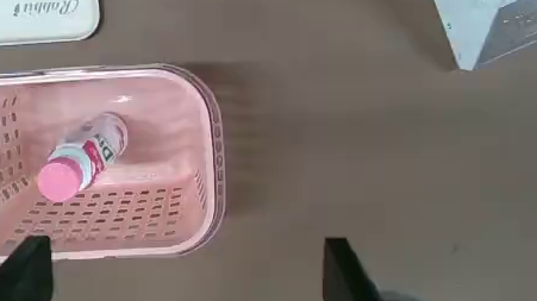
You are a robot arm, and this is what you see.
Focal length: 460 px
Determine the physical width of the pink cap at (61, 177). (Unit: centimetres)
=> approx. 4.1 cm
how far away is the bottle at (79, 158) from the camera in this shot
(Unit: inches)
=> approx. 17.9 in
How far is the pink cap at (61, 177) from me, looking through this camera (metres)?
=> approx. 0.433 m
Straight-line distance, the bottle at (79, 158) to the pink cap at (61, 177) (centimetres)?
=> approx. 2.9 cm
